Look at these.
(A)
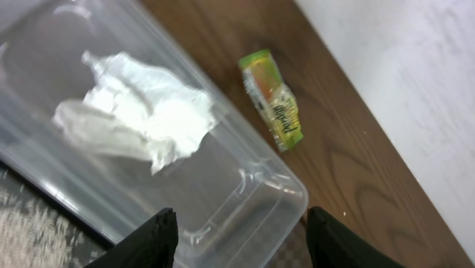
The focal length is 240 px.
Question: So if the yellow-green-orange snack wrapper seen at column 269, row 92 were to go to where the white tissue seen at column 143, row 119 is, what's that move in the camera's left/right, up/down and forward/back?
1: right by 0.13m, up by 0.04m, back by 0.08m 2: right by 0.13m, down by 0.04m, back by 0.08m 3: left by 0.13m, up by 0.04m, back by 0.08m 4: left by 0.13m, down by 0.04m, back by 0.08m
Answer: 4: left by 0.13m, down by 0.04m, back by 0.08m

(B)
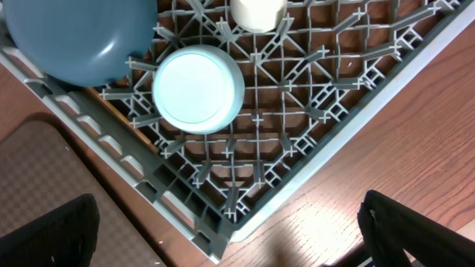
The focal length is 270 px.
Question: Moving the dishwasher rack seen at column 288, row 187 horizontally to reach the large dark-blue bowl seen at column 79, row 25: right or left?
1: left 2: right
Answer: 1: left

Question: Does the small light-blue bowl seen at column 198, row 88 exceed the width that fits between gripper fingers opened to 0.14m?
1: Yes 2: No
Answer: 2: No

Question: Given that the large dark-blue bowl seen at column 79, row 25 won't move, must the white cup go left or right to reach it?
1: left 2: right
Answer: 1: left

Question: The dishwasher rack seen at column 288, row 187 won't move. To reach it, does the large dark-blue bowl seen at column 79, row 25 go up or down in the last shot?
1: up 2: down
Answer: 2: down

